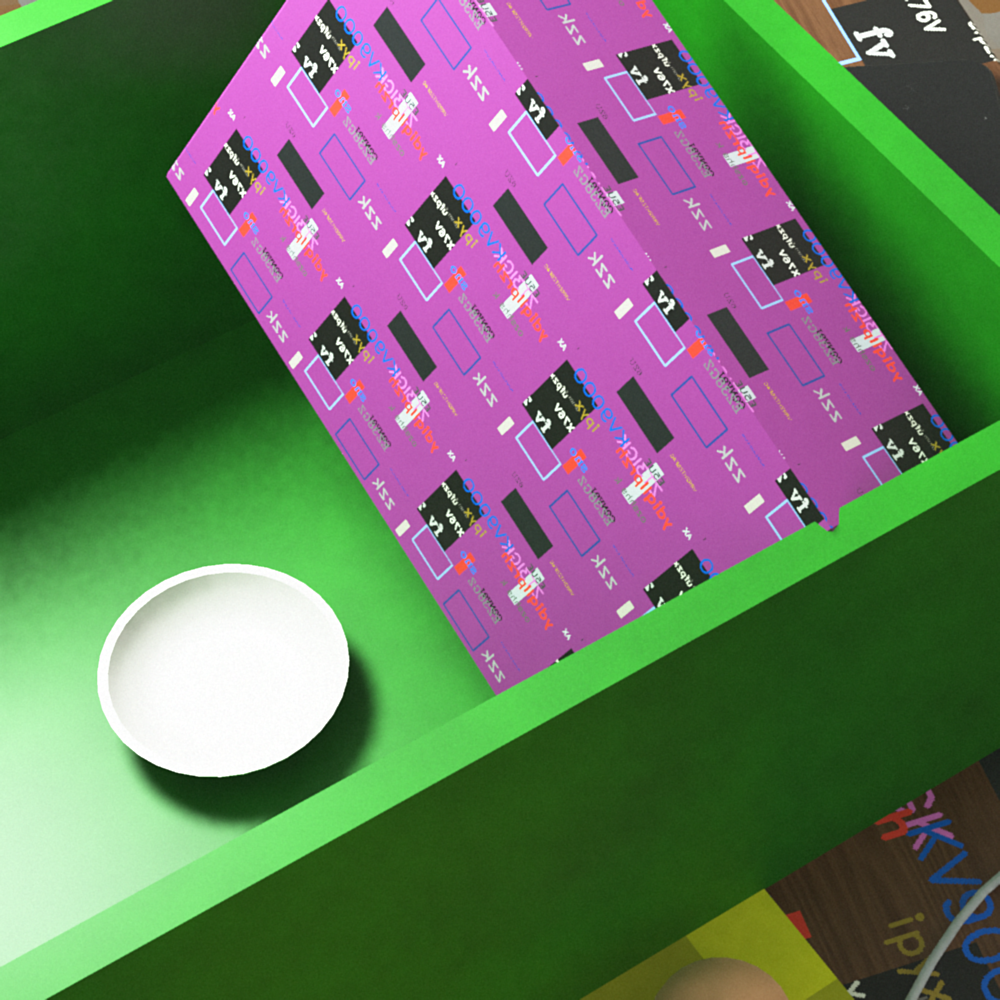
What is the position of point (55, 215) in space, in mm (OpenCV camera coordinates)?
(-145, -93, 768)

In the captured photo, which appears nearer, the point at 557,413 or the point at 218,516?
the point at 557,413

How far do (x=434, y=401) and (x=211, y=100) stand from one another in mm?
156

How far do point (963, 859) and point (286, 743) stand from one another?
0.21 meters

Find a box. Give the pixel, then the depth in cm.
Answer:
[544, 306], 63.8 cm

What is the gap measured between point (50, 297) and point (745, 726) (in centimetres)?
30.2

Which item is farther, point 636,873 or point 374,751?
point 374,751

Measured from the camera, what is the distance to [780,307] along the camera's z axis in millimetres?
624

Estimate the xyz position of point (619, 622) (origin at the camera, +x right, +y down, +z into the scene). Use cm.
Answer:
(3.3, 3.4, 65.5)

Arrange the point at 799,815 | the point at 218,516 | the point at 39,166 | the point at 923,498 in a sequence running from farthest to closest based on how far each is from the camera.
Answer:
the point at 218,516 > the point at 39,166 > the point at 799,815 > the point at 923,498

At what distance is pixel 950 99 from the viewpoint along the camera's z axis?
0.91m

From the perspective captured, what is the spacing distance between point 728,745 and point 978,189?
33.5 cm

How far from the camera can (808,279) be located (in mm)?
636

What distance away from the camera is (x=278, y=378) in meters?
0.84

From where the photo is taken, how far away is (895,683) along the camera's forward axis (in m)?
0.67

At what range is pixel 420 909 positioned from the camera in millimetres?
596

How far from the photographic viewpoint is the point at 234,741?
74.9cm

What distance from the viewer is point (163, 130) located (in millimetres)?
768
